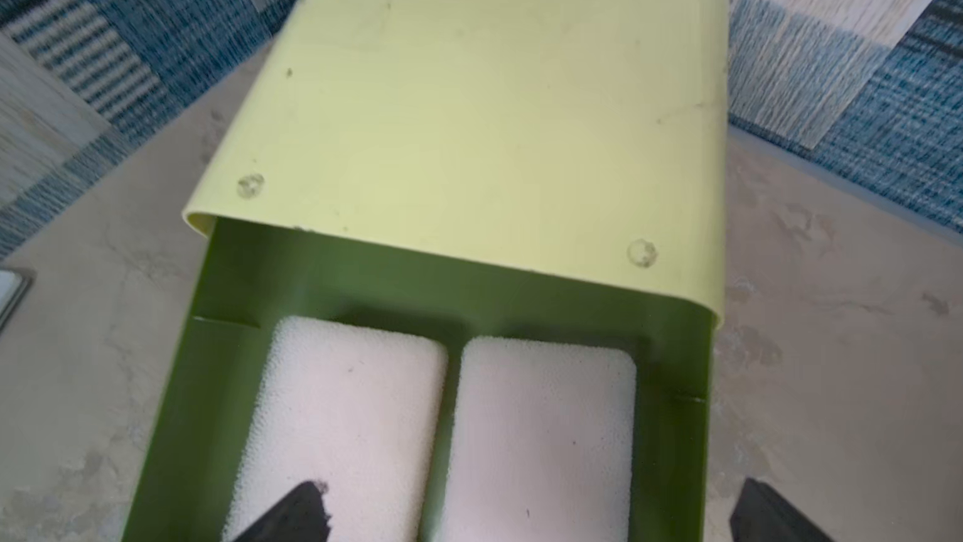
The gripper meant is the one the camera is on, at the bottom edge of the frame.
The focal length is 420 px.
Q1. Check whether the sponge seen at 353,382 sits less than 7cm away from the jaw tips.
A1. no

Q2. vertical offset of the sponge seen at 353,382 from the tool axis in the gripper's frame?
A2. down by 2.9cm

